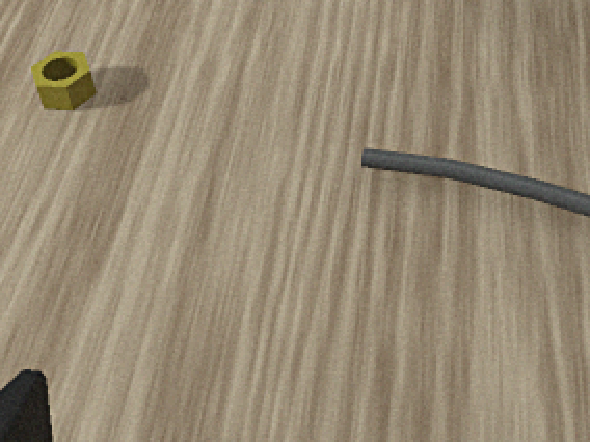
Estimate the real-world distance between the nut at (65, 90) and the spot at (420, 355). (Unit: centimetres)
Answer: 10.2 cm
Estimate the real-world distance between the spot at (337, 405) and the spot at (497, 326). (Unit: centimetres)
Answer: 3.2 cm
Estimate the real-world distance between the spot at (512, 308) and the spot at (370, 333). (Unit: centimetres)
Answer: 2.5 cm
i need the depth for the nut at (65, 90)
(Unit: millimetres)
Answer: 198 mm
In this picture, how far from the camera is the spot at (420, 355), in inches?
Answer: 5.9 in
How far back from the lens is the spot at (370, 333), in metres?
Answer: 0.153 m
